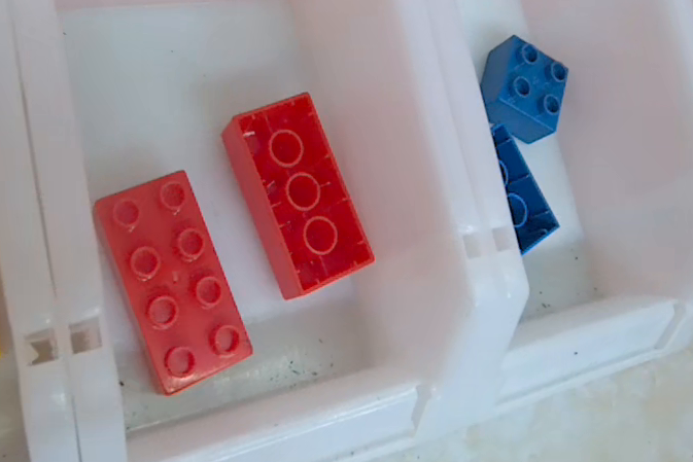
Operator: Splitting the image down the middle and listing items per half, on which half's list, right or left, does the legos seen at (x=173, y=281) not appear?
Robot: right
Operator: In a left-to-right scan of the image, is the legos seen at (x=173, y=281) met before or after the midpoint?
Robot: before
